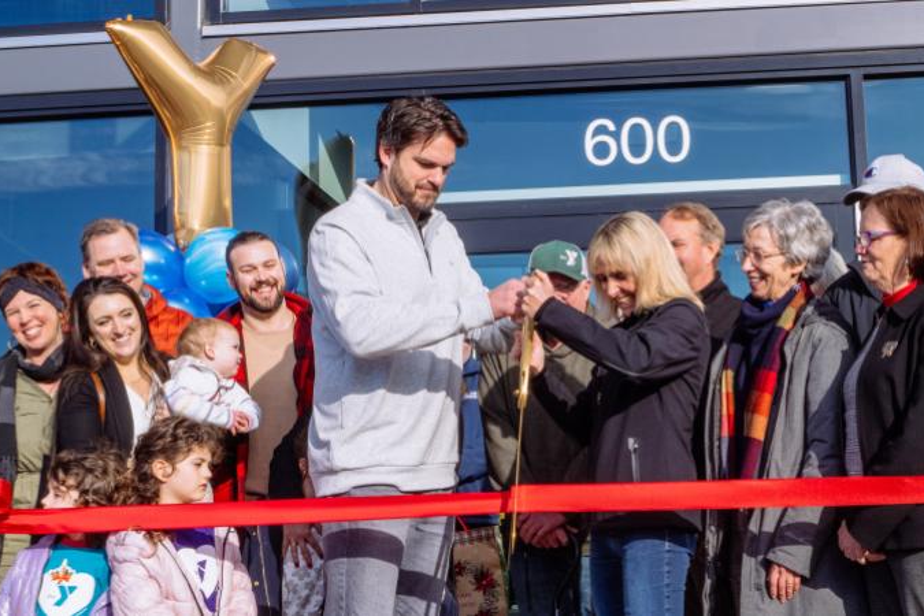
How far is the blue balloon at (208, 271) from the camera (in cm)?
675.8
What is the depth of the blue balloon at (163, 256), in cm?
691.0
